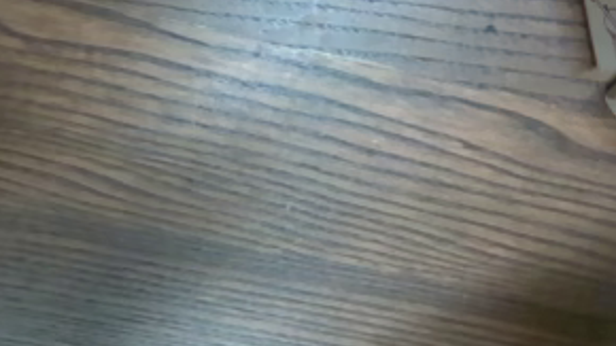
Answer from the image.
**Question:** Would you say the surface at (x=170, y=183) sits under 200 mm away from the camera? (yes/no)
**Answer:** No.

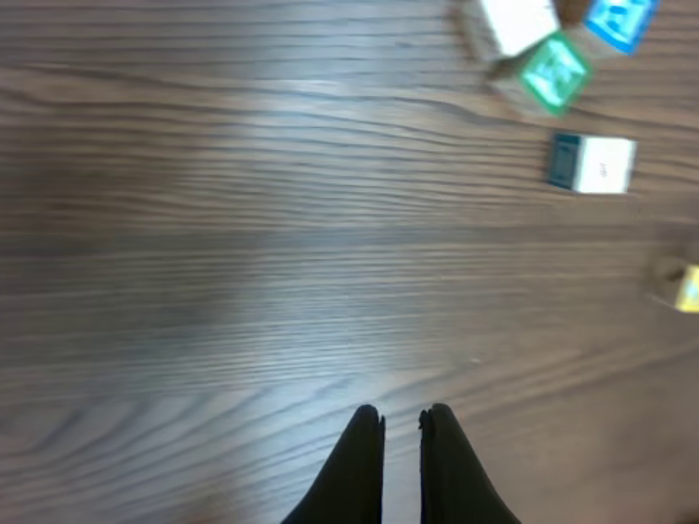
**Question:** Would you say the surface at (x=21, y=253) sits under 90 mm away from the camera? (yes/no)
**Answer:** No.

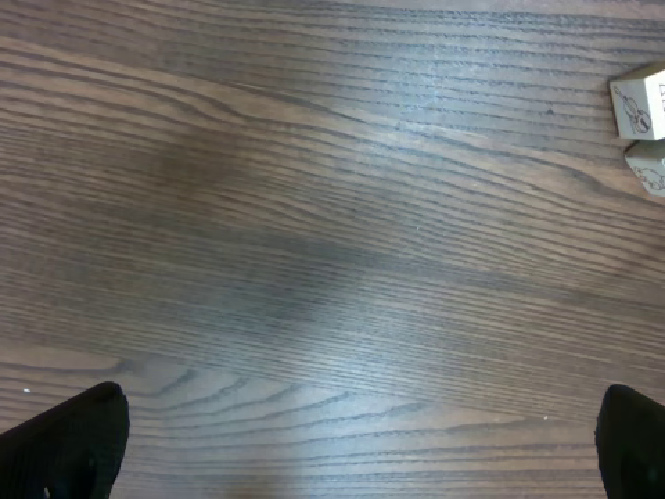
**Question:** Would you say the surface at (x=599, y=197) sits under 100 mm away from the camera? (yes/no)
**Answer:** No.

